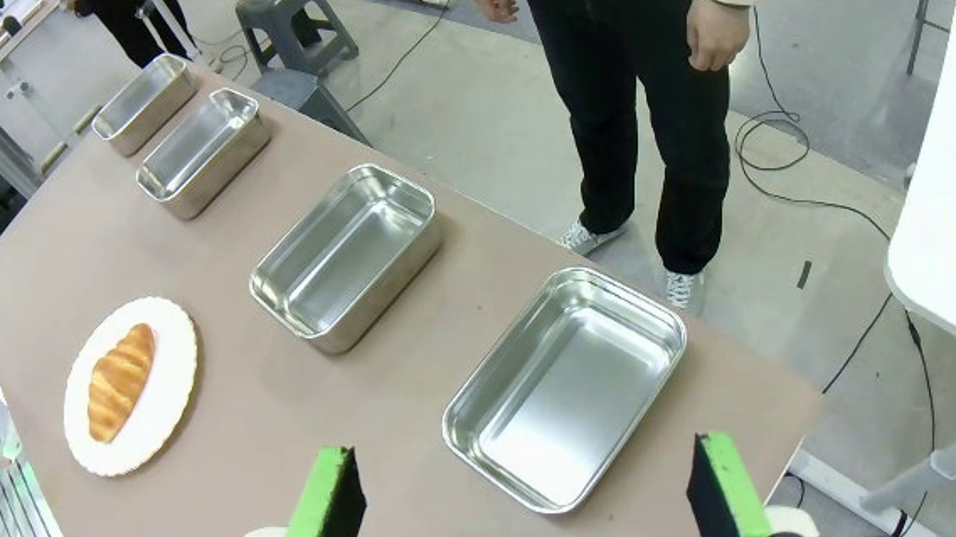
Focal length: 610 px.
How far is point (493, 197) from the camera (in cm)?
183.9
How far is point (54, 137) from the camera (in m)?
2.713
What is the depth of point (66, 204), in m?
0.843
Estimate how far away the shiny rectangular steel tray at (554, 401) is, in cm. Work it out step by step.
Actual size ≈ 19.1 cm
Opposite edges: (495, 481), (634, 291)
Size in the image = √((634 − 495)² + (481 − 291)²) = 235 px
Depth = focal length × actual size / size in the image = 610 × 19.1 / 235 = 49.6 cm
